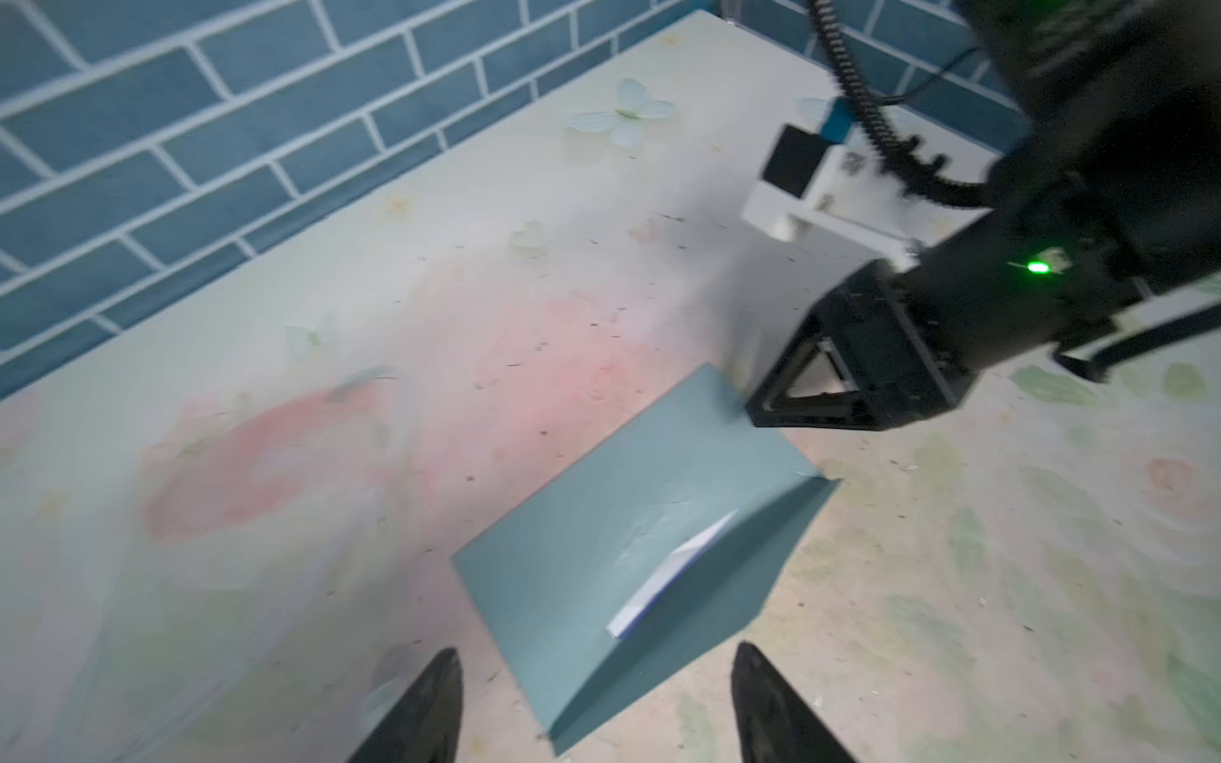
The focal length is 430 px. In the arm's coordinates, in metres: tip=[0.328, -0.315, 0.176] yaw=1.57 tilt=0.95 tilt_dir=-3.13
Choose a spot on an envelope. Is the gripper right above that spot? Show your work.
Envelope: at (582, 570)
Going straight down, the gripper lands at: (594, 663)
Offset right in the picture ~ -0.007 m
Offset up in the picture ~ 0.047 m
Picture right, in the arm's axes = (cos(yaw), sin(yaw)) = (cos(1.57), sin(1.57)) = (0.001, 1.000)
Picture up, in the arm's axes = (-sin(yaw), cos(yaw)) = (-1.000, 0.001)
Move = offset right * picture right + offset up * picture up = -0.007 * (0.001, 1.000) + 0.047 * (-1.000, 0.001) = (-0.047, -0.007) m
Goal = tip + move = (0.328, -0.315) + (-0.047, -0.007) = (0.281, -0.322) m
Distance to move = sqrt((-0.047)**2 + (-0.007)**2) = 0.048 m
Lined up (within 0.02 m)? 0.048 >= 0.02, so no
